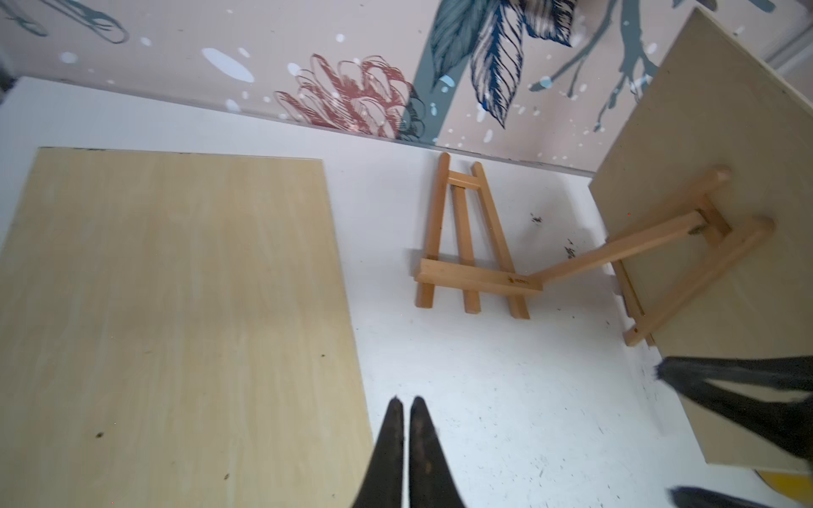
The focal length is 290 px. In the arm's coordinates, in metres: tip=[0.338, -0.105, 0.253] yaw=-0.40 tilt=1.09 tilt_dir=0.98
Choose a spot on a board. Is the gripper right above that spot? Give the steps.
Board: at (182, 390)
Spot straight below the gripper: (323, 437)
Error right in the image: about -0.127 m
Error up in the image: about 0.032 m
Image right, in the arm's axes = (cos(yaw), sin(yaw)) = (cos(-0.40), sin(-0.40)) = (0.921, -0.389)
Image up, in the arm's axes = (-sin(yaw), cos(yaw)) = (0.389, 0.921)
Move = error right * image right + error up * image up = -0.127 * (0.921, -0.389) + 0.032 * (0.389, 0.921) = (-0.105, 0.079) m
New position = tip + move = (0.338, -0.105) + (-0.105, 0.079) = (0.233, -0.026) m
Distance to move = sqrt((-0.105)^2 + 0.079^2) = 0.131 m
Lined up (within 0.02 m)? 0.131 >= 0.02, so no
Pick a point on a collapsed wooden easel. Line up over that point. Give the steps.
Collapsed wooden easel: at (687, 214)
Spot straight below the gripper: (323, 437)
Error right in the image: about 0.377 m
Error up in the image: about 0.210 m
Image right, in the arm's axes = (cos(yaw), sin(yaw)) = (cos(-0.40), sin(-0.40)) = (0.921, -0.389)
Image up, in the arm's axes = (-sin(yaw), cos(yaw)) = (0.389, 0.921)
Move = error right * image right + error up * image up = 0.377 * (0.921, -0.389) + 0.210 * (0.389, 0.921) = (0.429, 0.047) m
New position = tip + move = (0.338, -0.105) + (0.429, 0.047) = (0.767, -0.058) m
Distance to move = sqrt(0.429^2 + 0.047^2) = 0.432 m
Already lined up (within 0.02 m)? 0.432 >= 0.02, so no
